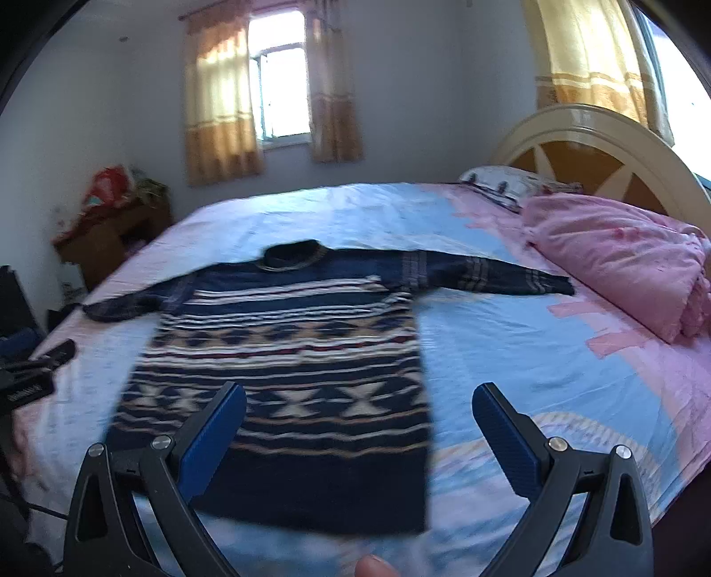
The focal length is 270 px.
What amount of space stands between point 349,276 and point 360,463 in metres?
0.323

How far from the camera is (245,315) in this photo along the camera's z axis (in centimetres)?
38.5

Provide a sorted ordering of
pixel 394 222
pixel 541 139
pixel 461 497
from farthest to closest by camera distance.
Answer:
pixel 541 139
pixel 394 222
pixel 461 497

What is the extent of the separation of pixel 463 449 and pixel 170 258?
772mm

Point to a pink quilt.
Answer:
(622, 258)

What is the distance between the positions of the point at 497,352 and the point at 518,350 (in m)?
0.033

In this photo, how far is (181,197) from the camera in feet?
6.584

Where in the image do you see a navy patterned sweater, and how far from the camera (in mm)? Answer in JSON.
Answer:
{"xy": [293, 355], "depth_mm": 316}

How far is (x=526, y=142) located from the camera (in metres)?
1.024

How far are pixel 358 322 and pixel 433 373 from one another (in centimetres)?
12.6

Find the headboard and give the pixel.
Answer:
(591, 147)

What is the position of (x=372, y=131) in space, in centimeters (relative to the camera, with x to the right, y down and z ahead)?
(11.3, -137.3, 183.5)

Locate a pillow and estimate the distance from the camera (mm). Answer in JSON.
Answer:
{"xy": [502, 182], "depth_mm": 863}

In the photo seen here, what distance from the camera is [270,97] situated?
168.2cm

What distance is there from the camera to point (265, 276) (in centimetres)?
48.2

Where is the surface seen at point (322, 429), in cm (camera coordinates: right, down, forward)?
(-3.2, 11.5, 23.0)

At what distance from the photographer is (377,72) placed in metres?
1.542

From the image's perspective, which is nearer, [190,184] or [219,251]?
[219,251]

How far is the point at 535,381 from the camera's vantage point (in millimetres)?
253

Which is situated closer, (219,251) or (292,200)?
(219,251)

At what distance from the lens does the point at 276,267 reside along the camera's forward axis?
50.5cm
